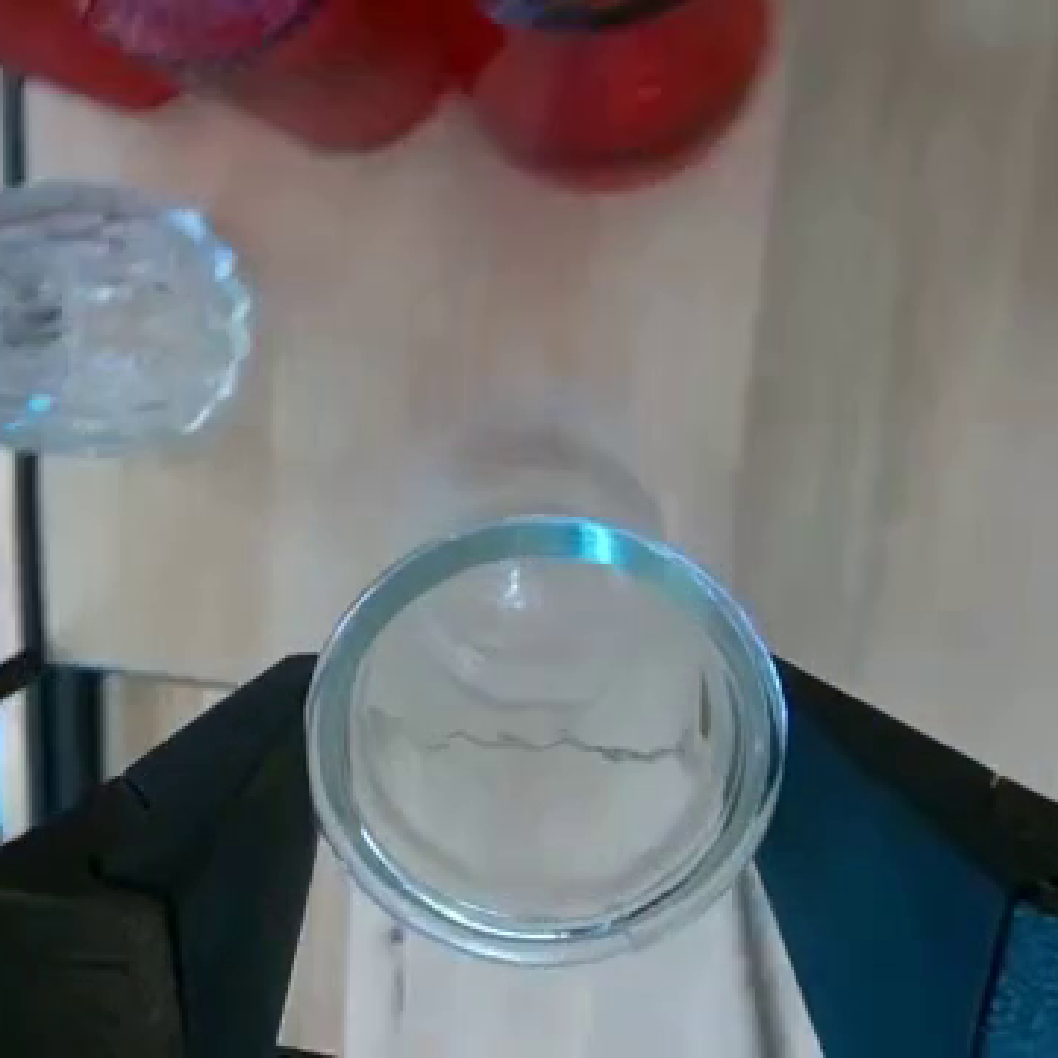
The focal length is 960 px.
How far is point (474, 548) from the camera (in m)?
0.10
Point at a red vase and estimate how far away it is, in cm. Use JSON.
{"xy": [603, 77], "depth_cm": 17.2}
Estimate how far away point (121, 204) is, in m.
0.22
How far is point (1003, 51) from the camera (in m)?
0.25
